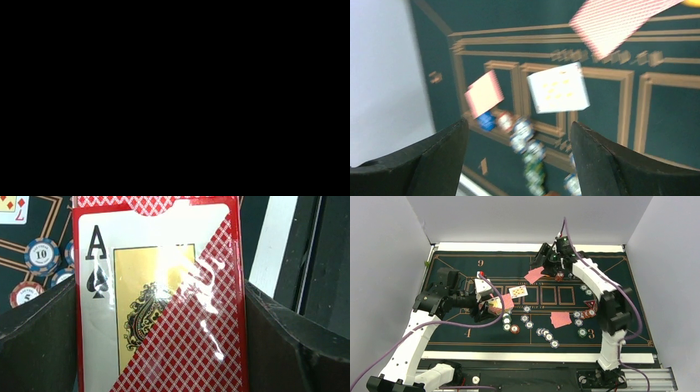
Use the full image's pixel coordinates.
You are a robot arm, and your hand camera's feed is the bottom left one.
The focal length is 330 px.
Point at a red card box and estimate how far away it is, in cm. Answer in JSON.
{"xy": [158, 343], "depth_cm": 12.3}
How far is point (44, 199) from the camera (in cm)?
40.4
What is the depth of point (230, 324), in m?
0.090
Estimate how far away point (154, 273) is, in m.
0.126
